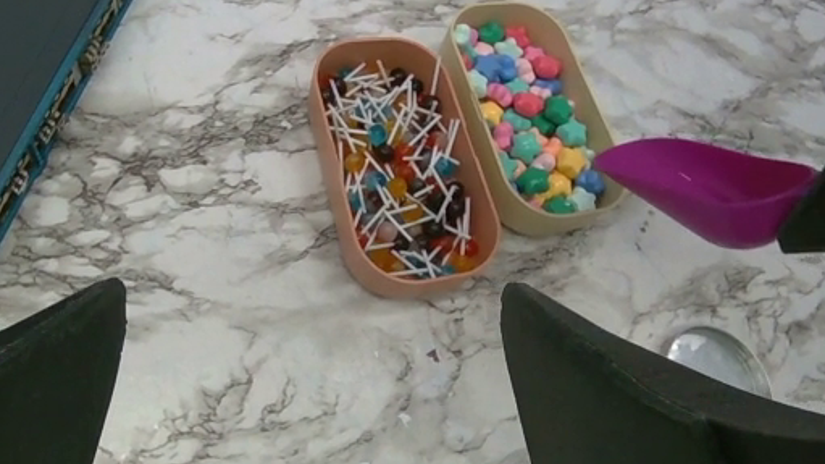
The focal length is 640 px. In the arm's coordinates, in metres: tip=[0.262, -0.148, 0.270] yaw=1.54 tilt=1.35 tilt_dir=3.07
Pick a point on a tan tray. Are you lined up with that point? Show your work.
Tan tray: at (397, 52)
Where the gripper would land, going straight down: (245, 444)
Error right in the image ~ 0.092 m
Error up in the image ~ 0.278 m
Image right, in the arm's axes = (cos(yaw), sin(yaw)) = (cos(1.54), sin(1.54)) = (0.031, 1.000)
Image up, in the arm's axes = (-sin(yaw), cos(yaw)) = (-1.000, 0.031)
Move = error right * image right + error up * image up = 0.092 * (0.031, 1.000) + 0.278 * (-1.000, 0.031) = (-0.275, 0.101) m
Target = tip + move = (0.262, -0.148) + (-0.275, 0.101) = (-0.013, -0.047) m
Length of the move = sqrt((-0.275)**2 + 0.101**2) = 0.293 m
Lined up (within 0.02 m)? 0.293 >= 0.02, so no
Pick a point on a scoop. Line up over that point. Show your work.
Scoop: at (735, 198)
Where the gripper would land, going straight down: (245, 444)
Error right in the image ~ 0.257 m
Error up in the image ~ 0.120 m
Image right, in the arm's axes = (cos(yaw), sin(yaw)) = (cos(1.54), sin(1.54)) = (0.031, 1.000)
Image up, in the arm's axes = (-sin(yaw), cos(yaw)) = (-1.000, 0.031)
Move = error right * image right + error up * image up = 0.257 * (0.031, 1.000) + 0.120 * (-1.000, 0.031) = (-0.112, 0.261) m
Target = tip + move = (0.262, -0.148) + (-0.112, 0.261) = (0.150, 0.113) m
Length of the move = sqrt((-0.112)**2 + 0.261**2) = 0.284 m
Lined up to begin with (within 0.02 m)? 0.284 >= 0.02, so no
